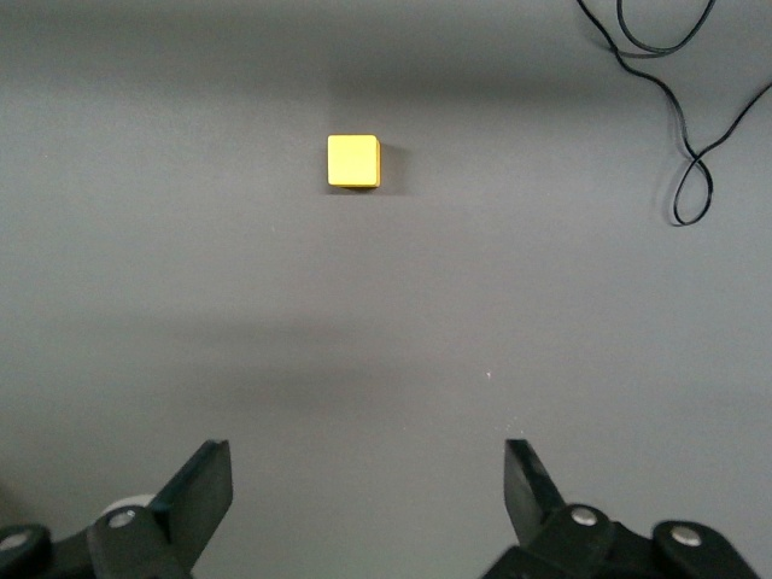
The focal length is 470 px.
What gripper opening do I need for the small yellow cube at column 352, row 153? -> 5.2 centimeters
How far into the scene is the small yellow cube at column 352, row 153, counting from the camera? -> 47.8 centimeters
